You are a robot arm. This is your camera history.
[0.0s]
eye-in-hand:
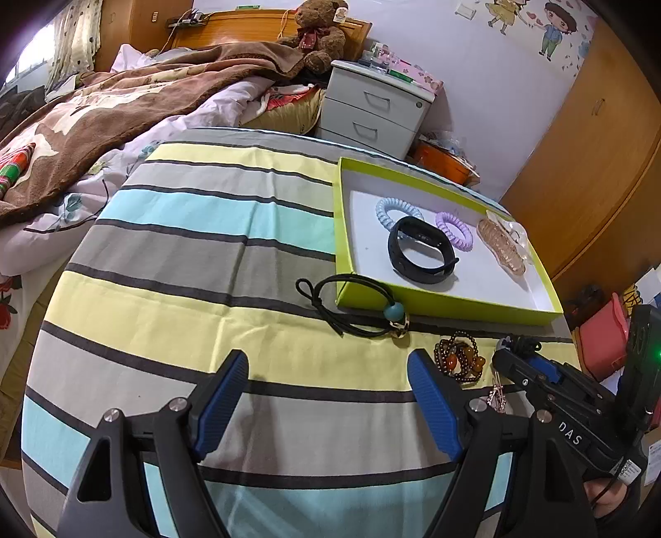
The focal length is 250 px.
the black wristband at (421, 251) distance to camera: 8.7 in.
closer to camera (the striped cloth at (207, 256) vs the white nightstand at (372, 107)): The striped cloth.
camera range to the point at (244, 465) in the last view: 3.9 in.
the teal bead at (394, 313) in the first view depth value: 6.0 in.
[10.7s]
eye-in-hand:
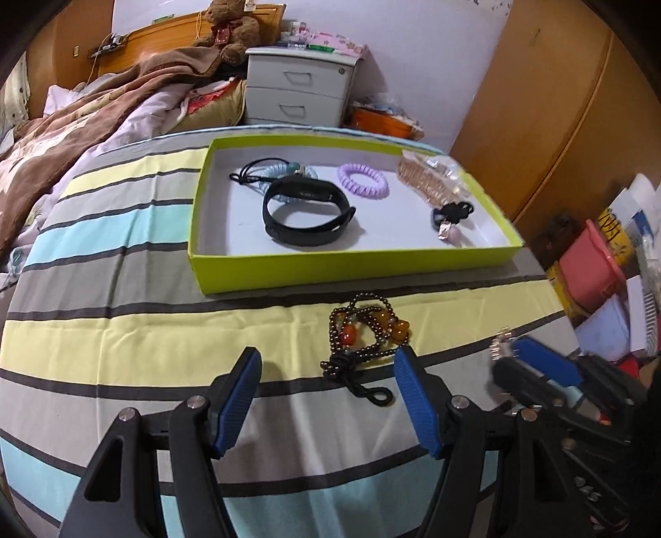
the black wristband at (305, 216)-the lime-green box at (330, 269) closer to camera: The lime-green box.
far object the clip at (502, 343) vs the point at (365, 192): The point at (365, 192).
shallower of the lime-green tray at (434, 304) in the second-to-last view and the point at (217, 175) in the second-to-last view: The lime-green tray at (434, 304) in the second-to-last view.
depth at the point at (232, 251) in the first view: 6.7 in.
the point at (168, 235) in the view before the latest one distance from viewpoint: 6.4 in.
